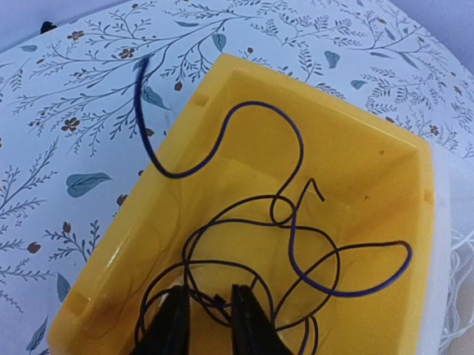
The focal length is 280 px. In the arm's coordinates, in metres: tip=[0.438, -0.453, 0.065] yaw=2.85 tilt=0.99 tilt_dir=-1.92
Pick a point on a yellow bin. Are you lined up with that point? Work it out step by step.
Yellow bin: at (371, 167)
Spot straight below the gripper: (202, 299)
Error right in the picture: about 0.088 m
Error up in the picture: about 0.060 m
Picture right, in the arm's axes = (cos(yaw), sin(yaw)) = (cos(2.85), sin(2.85)) = (-0.958, 0.287)
Picture up, in the arm's axes = (-sin(yaw), cos(yaw)) = (-0.287, -0.958)
Move = error right * picture right + error up * picture up = 0.088 * (-0.958, 0.287) + 0.060 * (-0.287, -0.958) = (-0.102, -0.032) m
New position = tip + move = (0.438, -0.453) + (-0.102, -0.032) = (0.336, -0.485) m
Distance to move = sqrt((-0.102)^2 + (-0.032)^2) = 0.107 m
Lined up (within 0.02 m)? 0.107 >= 0.02, so no
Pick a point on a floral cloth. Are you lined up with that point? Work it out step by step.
Floral cloth: at (50, 158)
Spot straight below the gripper: (202, 299)
Error right in the picture: about -0.114 m
Error up in the picture: about 0.089 m
Picture right, in the arm's axes = (cos(yaw), sin(yaw)) = (cos(2.85), sin(2.85)) = (-0.958, 0.287)
Picture up, in the arm's axes = (-sin(yaw), cos(yaw)) = (-0.287, -0.958)
Move = error right * picture right + error up * picture up = -0.114 * (-0.958, 0.287) + 0.089 * (-0.287, -0.958) = (0.084, -0.118) m
New position = tip + move = (0.438, -0.453) + (0.084, -0.118) = (0.522, -0.571) m
Distance to move = sqrt(0.084^2 + (-0.118)^2) = 0.145 m
Lined up (within 0.02 m)? 0.145 >= 0.02, so no
